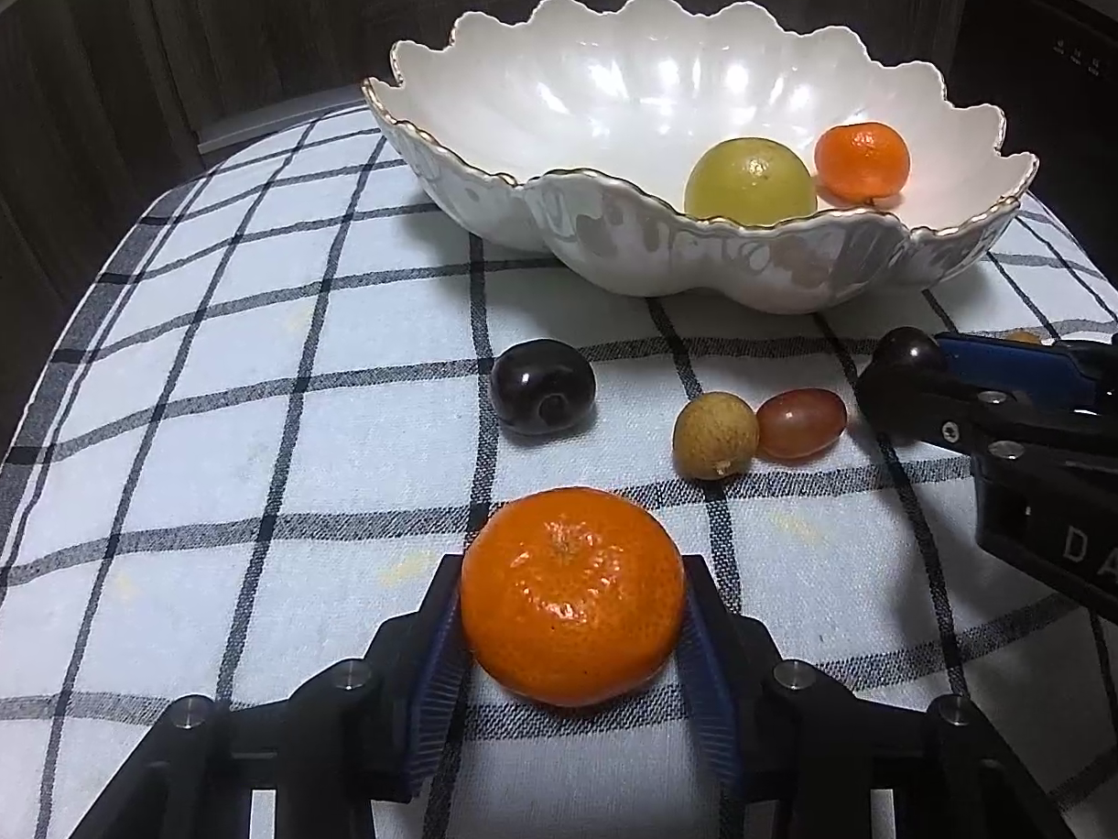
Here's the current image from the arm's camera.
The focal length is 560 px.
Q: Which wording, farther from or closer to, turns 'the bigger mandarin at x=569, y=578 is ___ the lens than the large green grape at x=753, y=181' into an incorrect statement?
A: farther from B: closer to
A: A
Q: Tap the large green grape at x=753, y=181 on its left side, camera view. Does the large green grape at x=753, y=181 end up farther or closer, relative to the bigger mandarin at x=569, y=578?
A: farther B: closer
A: A
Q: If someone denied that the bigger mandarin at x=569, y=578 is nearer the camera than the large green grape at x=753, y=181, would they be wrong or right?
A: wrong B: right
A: A
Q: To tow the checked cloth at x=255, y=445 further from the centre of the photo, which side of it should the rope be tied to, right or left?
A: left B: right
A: A
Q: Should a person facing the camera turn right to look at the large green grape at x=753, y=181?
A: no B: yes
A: A
